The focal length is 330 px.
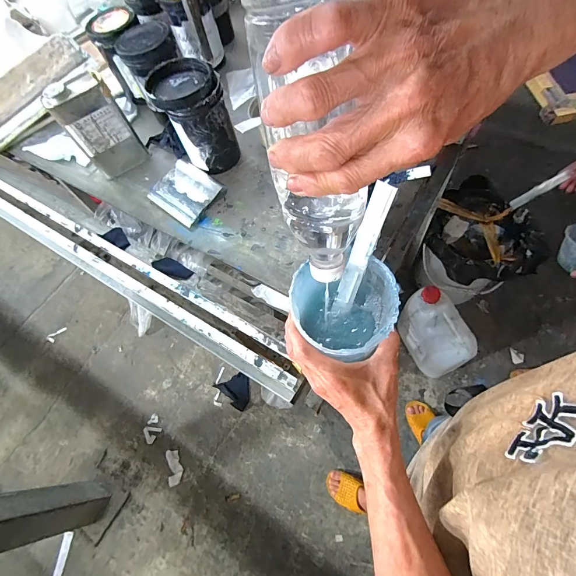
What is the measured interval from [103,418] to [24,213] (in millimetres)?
858

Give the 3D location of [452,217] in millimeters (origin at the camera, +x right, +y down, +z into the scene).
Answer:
(529, -226, 1058)

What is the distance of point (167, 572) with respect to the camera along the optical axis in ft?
3.26

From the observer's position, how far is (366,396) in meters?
0.32

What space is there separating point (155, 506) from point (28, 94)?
3.993ft

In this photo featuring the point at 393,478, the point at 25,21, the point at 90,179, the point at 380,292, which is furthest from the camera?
the point at 25,21

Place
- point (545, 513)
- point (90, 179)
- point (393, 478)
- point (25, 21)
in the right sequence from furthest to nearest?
point (25, 21) → point (90, 179) → point (393, 478) → point (545, 513)

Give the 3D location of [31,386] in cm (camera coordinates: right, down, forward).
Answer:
(-99.0, 38.1, 127.0)

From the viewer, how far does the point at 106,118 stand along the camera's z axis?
608 mm

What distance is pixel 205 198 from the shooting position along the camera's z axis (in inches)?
24.23

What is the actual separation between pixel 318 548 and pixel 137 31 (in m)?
1.40

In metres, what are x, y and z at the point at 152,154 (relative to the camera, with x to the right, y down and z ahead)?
(-0.291, -0.287, 0.707)

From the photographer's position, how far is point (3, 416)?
1.22 m

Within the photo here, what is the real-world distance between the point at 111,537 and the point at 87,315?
80.0cm

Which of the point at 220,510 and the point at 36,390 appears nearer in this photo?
the point at 220,510

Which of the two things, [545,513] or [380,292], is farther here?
[380,292]

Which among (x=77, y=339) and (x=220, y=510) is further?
(x=77, y=339)

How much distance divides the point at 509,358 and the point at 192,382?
1.15 m

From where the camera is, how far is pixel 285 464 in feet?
3.62

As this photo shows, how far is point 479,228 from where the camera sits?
1029 millimetres

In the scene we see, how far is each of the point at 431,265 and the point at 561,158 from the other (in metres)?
0.90

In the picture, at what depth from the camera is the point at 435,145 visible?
0.518 ft

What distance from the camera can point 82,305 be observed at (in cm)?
137.2
